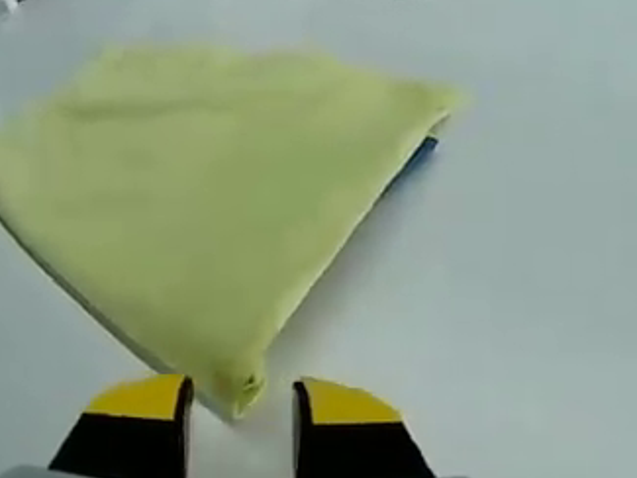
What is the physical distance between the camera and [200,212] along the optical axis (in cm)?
18.8

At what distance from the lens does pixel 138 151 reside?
23.3 cm

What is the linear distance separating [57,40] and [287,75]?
1.606 ft

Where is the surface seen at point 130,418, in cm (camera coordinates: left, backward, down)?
(4.0, -8.1, 4.2)

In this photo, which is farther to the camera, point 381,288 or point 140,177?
point 140,177

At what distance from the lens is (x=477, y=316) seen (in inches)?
5.65

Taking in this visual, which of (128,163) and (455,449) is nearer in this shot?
(455,449)

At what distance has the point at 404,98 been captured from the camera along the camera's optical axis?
0.226 meters

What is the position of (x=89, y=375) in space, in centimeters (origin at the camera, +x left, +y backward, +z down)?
(8.7, -14.0, 5.7)

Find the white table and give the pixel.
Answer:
[610, 253]

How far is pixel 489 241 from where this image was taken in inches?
6.46

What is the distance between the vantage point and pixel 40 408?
13.0 centimetres

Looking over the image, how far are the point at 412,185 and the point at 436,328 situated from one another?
7.5 cm

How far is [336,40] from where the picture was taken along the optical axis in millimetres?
313

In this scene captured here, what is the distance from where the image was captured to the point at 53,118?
0.953 ft

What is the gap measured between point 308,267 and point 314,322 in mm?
20

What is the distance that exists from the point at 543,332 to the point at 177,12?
526 millimetres

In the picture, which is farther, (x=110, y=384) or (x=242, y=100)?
(x=242, y=100)
